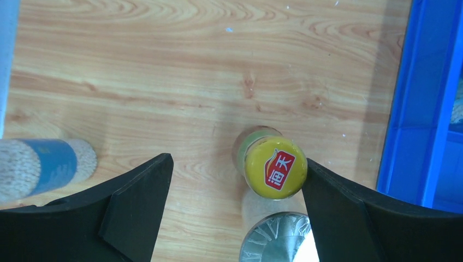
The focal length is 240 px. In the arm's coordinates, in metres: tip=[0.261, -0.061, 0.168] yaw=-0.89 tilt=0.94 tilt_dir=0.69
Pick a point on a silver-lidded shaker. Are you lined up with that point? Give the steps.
Silver-lidded shaker: pixel (277, 243)
Spot straight below the gripper: (237, 155)
Offset right in the image ≈ 0.029 m
Offset up in the image ≈ -0.052 m
Image right, in the arm's axes = (cos(yaw), sin(yaw)) = (cos(-0.89), sin(-0.89)) = (0.629, -0.777)
Image up, in the arm's axes = (-sin(yaw), cos(yaw)) = (0.777, 0.629)
Move = offset right × image right + offset up × image up = 0.029 × (0.629, -0.777) + (-0.052) × (0.777, 0.629) = (-0.022, -0.055) m
Goal = tip + move = (0.261, -0.061) + (-0.022, -0.055) = (0.239, -0.116) m
Length of the move = √((-0.022)² + (-0.055)²) = 0.059 m
Lined up (within 0.02 m)? 0.059 ≥ 0.02, so no
